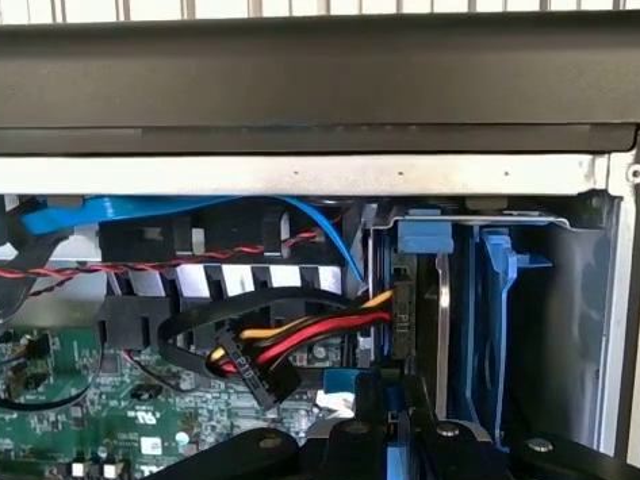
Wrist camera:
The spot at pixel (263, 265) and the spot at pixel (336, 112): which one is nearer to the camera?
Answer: the spot at pixel (336, 112)
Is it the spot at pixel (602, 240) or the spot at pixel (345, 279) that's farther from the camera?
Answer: the spot at pixel (345, 279)
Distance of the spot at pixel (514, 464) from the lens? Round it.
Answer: 10 cm
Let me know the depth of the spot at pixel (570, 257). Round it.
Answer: 18 cm
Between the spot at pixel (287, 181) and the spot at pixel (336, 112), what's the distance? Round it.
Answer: 2 cm
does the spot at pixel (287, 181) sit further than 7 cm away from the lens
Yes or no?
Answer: yes
